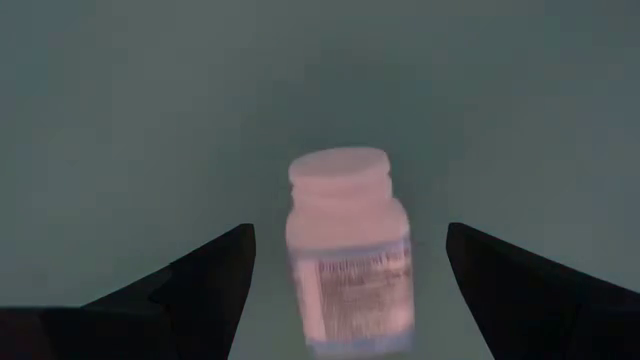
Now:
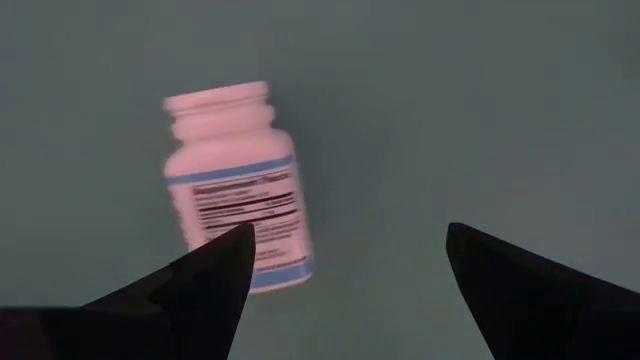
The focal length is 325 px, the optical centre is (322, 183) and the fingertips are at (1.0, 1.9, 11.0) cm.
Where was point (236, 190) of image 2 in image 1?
[357, 266]
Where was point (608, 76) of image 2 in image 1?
out of view
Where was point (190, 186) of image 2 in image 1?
[316, 260]
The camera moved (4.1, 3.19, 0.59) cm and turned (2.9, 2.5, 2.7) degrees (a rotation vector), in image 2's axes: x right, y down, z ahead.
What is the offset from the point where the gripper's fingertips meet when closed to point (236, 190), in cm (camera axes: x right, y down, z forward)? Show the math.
Match in image 1: (357, 266)
Lens distortion: small
Corrected for the turn = (357, 266) rotated by (-2.9, -2.5, -2.7) degrees = (347, 282)
Parallax in x = 347 - 236 = 111 px
Pixels from centre = 347 - 322 = 25 px
Depth = (focal length * move right - pixels from centre * move ahead) / parallax = (325 * 4.1 - 25 * 0.59) / 111 = (1332.5 - 14.75) / 111 = 1317.75 / 111 = 11.9 cm
Right of the camera = (x - centre x) * depth / focal length = (236 - 322) * 11.9 / 325 = -3.1 cm
Down from the camera = (y - centre y) * depth / focal length = (190 - 183) * 11.9 / 325 = 0.3 cm
Offset = (right, down, depth) - fingertips = (-3.1, 0.3, 11.9) - (1.0, 1.9, 11.0) = (-4.1, -1.6, 0.9) cm
Would the fingertips close on that exact spot? maybe
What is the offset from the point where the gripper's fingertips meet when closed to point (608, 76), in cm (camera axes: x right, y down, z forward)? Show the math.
Match in image 1: out of view, so can't triangulate
Estimated depth ≈ 15.7 cm
Right of the camera ≈ 14.0 cm
Down from the camera ≈ -5.2 cm
Offset = (right, down, depth) - fingertips = (14.0, -5.2, 15.7) - (1.0, 1.9, 11.0) = (13.0, -7.1, 4.7) cm
Would the fingertips close on that exact spot? no
